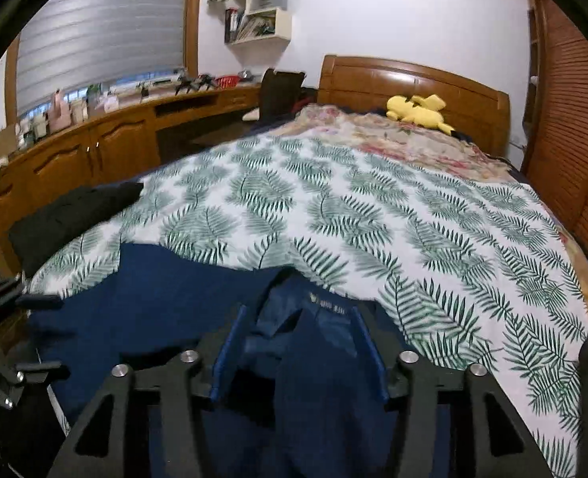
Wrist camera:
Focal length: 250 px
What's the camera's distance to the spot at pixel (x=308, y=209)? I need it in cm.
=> 46.0 cm
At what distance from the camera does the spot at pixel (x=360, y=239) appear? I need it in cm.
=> 38.6 cm
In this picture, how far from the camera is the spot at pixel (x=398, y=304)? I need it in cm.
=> 27.3 cm
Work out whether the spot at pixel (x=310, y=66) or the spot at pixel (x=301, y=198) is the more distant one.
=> the spot at pixel (x=310, y=66)
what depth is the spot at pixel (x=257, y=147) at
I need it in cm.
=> 83.0 cm
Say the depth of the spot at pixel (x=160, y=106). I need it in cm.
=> 106.7 cm
